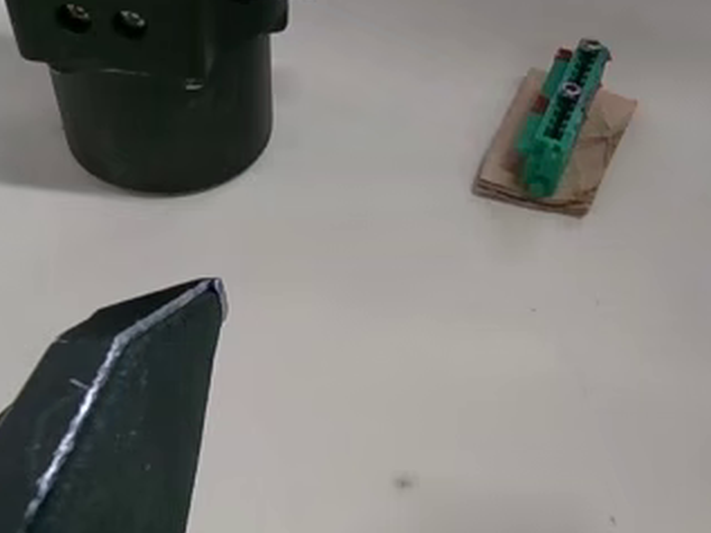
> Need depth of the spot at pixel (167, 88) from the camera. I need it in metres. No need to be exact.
~0.18 m
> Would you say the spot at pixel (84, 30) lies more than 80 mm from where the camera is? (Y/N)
Y
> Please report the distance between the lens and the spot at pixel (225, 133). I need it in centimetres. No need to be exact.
~20 cm
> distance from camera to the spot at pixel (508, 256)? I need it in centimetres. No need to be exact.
~20 cm
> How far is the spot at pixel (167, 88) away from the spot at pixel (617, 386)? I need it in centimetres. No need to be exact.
~11 cm
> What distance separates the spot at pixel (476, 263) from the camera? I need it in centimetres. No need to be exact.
~19 cm
